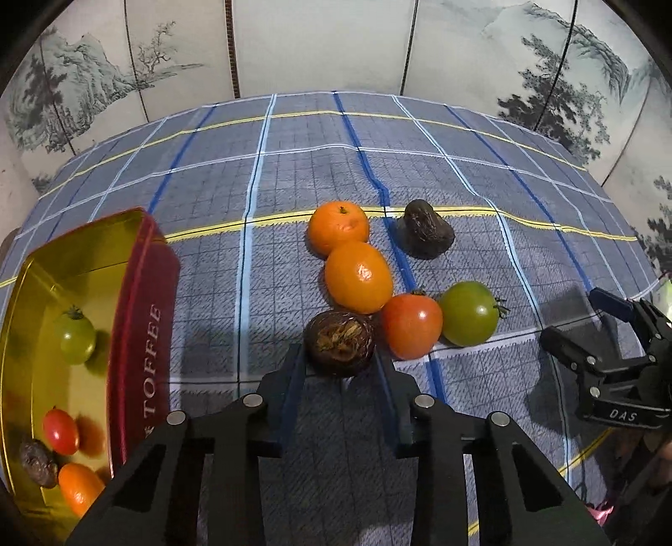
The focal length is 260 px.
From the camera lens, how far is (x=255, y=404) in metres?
0.074

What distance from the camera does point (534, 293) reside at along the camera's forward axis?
15.8cm

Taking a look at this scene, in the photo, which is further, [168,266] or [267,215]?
[267,215]

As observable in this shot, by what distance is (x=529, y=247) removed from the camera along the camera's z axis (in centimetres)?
18.0

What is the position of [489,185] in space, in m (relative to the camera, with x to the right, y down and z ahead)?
(0.166, -0.106, 0.228)

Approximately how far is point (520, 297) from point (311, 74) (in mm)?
750

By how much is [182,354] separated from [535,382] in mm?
220

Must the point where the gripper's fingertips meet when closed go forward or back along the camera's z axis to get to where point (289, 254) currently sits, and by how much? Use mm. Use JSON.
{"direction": "forward", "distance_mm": 34}

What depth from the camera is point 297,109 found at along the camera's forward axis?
0.990ft

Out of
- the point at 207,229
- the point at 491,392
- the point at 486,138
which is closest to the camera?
the point at 491,392

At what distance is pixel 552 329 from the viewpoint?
126mm

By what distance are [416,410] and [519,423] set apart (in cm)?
10.1

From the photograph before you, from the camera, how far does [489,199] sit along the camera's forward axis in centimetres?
20.0

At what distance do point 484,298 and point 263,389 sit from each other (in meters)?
0.110

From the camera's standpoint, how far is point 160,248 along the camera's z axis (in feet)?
0.419

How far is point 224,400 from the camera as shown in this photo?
0.114 metres

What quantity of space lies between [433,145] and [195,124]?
0.334 m

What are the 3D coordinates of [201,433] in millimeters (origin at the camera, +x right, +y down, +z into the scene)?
(-42, 47, 62)

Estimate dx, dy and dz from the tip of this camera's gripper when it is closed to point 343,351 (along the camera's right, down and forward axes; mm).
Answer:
(3, -5, -18)

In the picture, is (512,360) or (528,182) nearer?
(512,360)

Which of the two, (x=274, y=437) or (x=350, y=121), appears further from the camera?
(x=350, y=121)

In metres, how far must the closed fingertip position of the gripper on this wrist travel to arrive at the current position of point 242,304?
0.061

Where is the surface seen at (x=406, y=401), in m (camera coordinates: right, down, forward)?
(0.024, 0.040, 0.078)

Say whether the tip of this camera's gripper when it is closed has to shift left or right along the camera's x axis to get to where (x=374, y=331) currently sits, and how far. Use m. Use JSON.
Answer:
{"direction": "right", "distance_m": 0.018}

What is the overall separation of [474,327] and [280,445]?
0.103m

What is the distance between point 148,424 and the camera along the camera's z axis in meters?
0.082

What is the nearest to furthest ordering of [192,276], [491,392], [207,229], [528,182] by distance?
[491,392]
[192,276]
[207,229]
[528,182]
